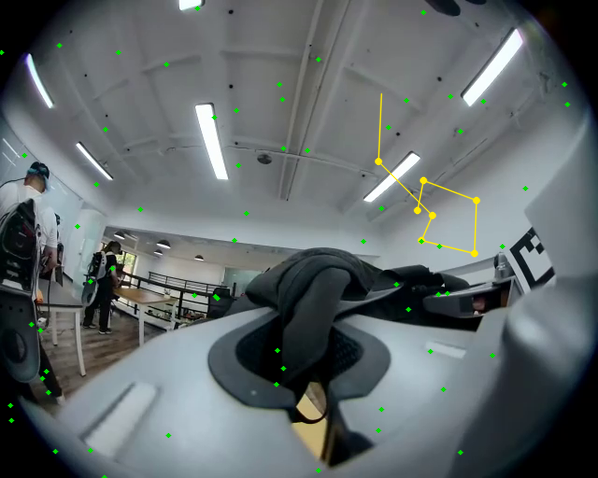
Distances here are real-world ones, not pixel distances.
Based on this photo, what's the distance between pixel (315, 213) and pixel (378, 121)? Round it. About 2.5 meters.
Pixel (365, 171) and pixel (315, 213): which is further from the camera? Pixel (315, 213).
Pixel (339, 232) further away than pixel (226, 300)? Yep.
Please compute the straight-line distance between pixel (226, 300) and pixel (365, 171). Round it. About 3.5 meters.
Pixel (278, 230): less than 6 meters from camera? Yep.
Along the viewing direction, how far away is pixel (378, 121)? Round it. About 1.7 meters.
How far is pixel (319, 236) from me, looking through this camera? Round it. About 3.5 meters.
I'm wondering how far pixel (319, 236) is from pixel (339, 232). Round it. About 0.6 meters.
